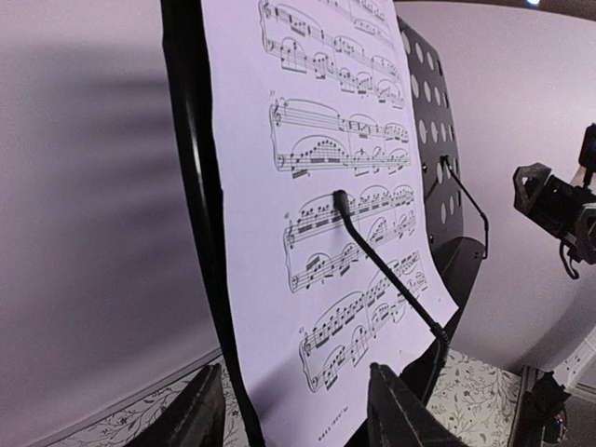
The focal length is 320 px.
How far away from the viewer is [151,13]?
45.1 cm

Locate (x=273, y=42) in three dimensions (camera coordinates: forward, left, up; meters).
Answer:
(0.112, 0.009, 0.070)

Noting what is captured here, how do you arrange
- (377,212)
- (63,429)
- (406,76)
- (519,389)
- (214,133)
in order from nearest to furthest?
1. (214,133)
2. (377,212)
3. (406,76)
4. (63,429)
5. (519,389)

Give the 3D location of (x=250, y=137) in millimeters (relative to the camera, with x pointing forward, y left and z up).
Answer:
(104, 15, 28)

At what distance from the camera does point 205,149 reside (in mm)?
91

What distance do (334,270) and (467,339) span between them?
0.882m

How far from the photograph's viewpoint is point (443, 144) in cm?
32.3

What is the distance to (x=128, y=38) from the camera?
0.435 meters

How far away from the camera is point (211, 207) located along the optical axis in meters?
0.093

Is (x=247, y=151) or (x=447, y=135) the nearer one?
(x=247, y=151)

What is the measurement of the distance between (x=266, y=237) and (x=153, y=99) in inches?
20.01

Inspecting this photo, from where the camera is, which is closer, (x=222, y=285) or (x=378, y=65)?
(x=222, y=285)

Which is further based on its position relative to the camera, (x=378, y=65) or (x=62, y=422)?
(x=62, y=422)

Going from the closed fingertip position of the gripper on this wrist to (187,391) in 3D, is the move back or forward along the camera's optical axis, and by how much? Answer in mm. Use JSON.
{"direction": "back", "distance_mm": 20}

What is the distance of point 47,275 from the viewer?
41.1 centimetres

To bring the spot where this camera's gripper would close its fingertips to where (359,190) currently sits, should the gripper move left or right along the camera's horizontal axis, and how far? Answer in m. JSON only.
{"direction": "right", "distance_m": 0.033}

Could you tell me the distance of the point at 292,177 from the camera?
12.1 cm

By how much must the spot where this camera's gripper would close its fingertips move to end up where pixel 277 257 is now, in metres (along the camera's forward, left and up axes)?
(0.021, 0.007, 0.038)

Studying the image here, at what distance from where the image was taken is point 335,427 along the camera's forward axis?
0.131 metres

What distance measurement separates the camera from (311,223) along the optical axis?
131 millimetres

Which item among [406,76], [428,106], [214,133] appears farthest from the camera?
[428,106]

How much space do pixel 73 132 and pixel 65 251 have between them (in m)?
0.195

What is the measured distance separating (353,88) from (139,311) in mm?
596

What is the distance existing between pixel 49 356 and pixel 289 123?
612 mm

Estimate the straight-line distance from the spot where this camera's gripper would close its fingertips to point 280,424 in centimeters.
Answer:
3.8

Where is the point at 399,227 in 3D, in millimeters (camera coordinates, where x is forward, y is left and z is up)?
(204, -69, -6)

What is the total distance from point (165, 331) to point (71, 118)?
476 millimetres
